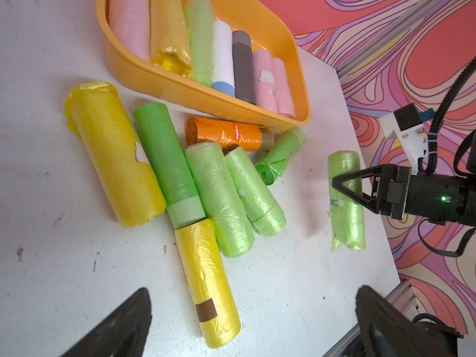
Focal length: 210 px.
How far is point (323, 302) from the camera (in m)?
0.393
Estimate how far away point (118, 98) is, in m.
0.227
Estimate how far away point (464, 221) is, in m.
0.257
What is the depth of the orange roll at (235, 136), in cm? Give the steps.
True span ≈ 14.7 cm
Edges: (185, 130), (273, 141)
Span in pixels = √((273 - 185)² + (141 - 130)²) = 89 px
Distance from the camera = focal length × true span / span in pixels = 210 × 14.7 / 89 = 34.7 cm
